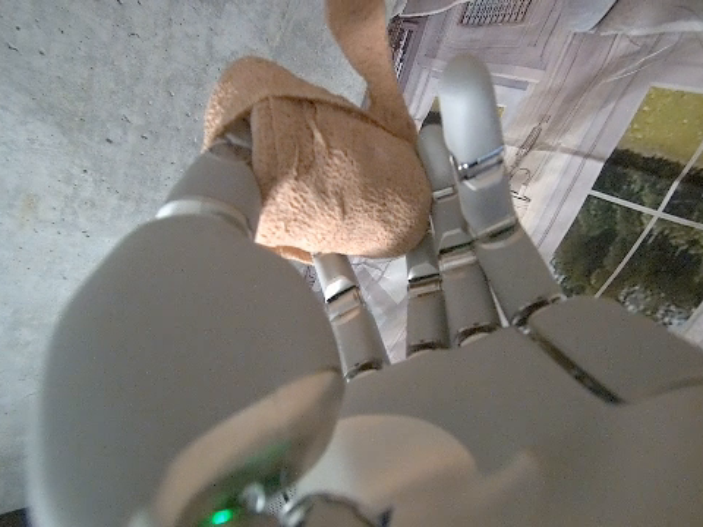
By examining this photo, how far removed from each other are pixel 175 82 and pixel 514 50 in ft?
2.053

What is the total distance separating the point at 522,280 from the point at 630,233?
38.5cm

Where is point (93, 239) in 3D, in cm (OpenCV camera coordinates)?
(-53.4, -4.6, 73.0)

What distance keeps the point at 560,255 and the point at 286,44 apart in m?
0.682

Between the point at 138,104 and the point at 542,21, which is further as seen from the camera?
the point at 138,104

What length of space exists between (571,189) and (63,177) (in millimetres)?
860

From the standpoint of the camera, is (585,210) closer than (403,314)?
Yes

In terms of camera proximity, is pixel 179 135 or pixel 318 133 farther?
pixel 179 135

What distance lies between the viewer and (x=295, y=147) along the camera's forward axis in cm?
9.4

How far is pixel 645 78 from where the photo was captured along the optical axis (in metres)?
0.372

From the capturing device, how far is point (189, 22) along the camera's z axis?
640mm

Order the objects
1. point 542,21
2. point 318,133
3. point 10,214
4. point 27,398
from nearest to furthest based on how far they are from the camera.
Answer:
point 318,133, point 542,21, point 10,214, point 27,398

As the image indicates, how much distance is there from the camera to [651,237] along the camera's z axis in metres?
0.336

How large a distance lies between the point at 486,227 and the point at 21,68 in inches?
30.59

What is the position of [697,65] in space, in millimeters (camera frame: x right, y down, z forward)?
(386, -203, 336)

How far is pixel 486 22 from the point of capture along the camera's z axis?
0.567 m

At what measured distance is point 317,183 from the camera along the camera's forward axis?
0.322 feet

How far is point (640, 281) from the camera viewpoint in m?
0.325

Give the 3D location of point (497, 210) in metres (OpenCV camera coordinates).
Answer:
(0.044, -0.015, 0.095)

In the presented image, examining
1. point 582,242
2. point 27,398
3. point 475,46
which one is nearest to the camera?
point 582,242

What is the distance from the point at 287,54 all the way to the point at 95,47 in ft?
1.113

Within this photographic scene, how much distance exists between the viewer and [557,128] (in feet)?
1.462

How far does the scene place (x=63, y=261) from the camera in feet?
2.371
